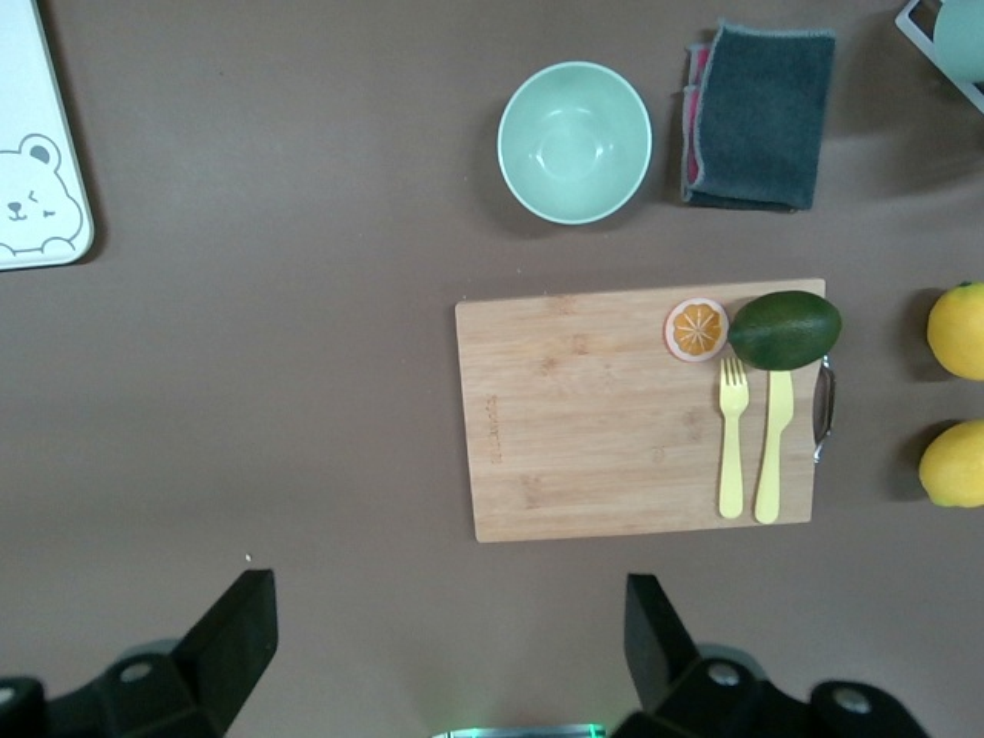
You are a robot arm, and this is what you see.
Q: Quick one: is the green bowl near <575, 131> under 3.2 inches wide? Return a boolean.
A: False
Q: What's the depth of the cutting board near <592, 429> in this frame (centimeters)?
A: 56.0 centimeters
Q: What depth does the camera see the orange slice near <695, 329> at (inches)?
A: 20.9 inches
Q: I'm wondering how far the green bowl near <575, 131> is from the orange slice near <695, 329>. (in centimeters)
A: 20.1 centimeters
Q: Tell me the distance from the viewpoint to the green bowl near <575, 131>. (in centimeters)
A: 49.4 centimeters
